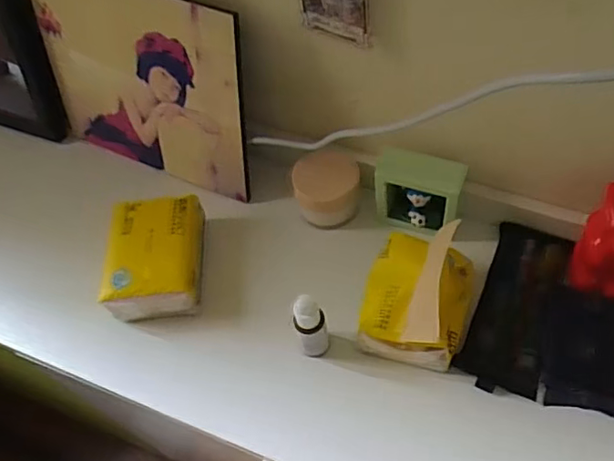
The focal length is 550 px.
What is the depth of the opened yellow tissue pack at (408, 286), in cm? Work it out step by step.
Endpoints: (444, 225), (444, 371)
True size ≈ 15.3 cm
Size in the image = 371 - 225 = 146 px
Distance = focal length · true size / size in the image = 550 · 15.3 / 146 = 57.6 cm
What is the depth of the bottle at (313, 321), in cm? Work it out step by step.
Endpoints: (304, 294), (315, 357)
True size ≈ 6.6 cm
Size in the image = √((315 - 304)² + (357 - 294)²) = 64 px
Distance = focal length · true size / size in the image = 550 · 6.6 / 64 = 56.7 cm
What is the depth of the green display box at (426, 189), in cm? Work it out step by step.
Endpoints: (374, 180), (459, 200)
True size ≈ 10.3 cm
Size in the image = √((459 - 374)² + (200 - 180)²) = 87 px
Distance = focal length · true size / size in the image = 550 · 10.3 / 87 = 65.1 cm
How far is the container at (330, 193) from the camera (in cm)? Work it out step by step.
Endpoints: (325, 149), (325, 228)
True size ≈ 9.8 cm
Size in the image = 228 - 149 = 79 px
Distance = focal length · true size / size in the image = 550 · 9.8 / 79 = 68.2 cm
